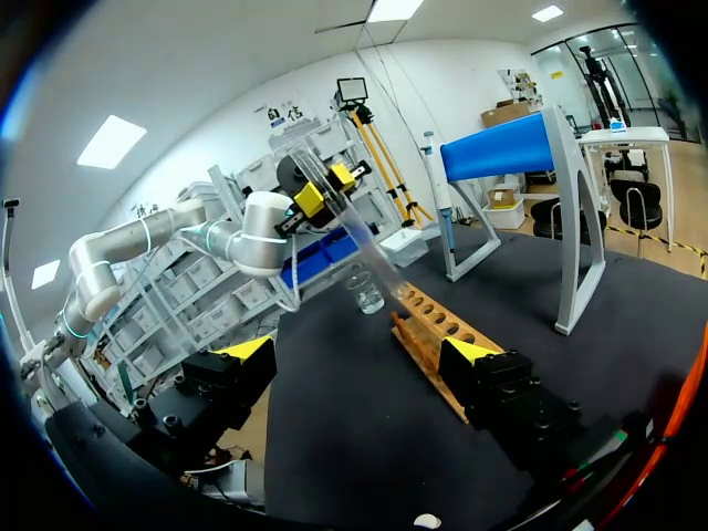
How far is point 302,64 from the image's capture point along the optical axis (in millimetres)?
1938

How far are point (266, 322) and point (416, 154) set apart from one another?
7.996ft

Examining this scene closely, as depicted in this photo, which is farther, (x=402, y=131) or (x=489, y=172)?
(x=402, y=131)

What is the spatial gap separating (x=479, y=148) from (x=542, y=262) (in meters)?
0.254

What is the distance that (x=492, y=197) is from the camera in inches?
78.73

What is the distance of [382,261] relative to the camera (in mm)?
239

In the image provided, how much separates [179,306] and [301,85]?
2.668 metres

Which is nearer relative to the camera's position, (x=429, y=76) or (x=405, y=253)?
(x=405, y=253)

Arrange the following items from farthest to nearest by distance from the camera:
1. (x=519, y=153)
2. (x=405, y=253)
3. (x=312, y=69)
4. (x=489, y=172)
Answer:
(x=312, y=69)
(x=405, y=253)
(x=489, y=172)
(x=519, y=153)

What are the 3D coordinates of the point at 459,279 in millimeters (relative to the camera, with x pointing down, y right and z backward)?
(45, 218, -471)

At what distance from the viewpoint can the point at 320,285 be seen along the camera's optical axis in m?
2.247

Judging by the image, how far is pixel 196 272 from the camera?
1.766 m

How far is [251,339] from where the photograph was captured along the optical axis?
6.175 ft

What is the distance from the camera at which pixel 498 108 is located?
7.340 ft

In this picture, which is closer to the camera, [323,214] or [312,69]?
[323,214]

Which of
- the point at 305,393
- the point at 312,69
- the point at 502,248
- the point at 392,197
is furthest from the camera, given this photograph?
the point at 312,69

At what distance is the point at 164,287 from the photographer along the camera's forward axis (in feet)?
6.320

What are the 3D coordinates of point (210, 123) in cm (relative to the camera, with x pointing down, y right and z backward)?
(-151.7, -166.2, -190.4)

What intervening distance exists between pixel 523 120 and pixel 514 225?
212.4 centimetres

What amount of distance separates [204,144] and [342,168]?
8.861ft

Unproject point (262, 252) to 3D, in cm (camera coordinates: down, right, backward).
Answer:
(-1.1, -19.4, -44.6)

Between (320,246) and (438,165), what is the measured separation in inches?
78.14

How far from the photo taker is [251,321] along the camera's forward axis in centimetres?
225.7
